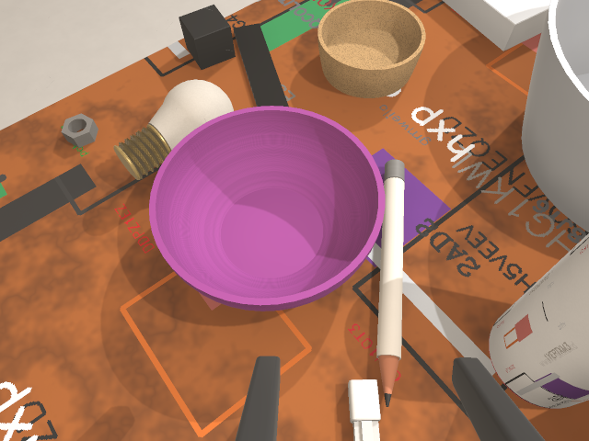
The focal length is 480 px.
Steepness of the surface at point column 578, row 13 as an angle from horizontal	78°
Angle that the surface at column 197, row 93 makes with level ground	11°
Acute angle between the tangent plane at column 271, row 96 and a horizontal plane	0°
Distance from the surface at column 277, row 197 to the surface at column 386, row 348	11.5 cm
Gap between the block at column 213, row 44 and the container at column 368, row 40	6.3 cm
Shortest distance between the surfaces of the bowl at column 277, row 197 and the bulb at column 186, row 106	0.4 cm
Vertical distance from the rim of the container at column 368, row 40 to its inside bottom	2.3 cm
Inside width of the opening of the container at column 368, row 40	7.0 cm
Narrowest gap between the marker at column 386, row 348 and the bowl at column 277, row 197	1.5 cm
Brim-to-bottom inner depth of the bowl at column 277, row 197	4.1 cm
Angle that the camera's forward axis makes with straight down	30°
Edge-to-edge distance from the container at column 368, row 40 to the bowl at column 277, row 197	5.9 cm
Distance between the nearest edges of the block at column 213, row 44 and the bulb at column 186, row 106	4.5 cm
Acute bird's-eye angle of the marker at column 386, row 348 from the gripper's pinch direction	83°
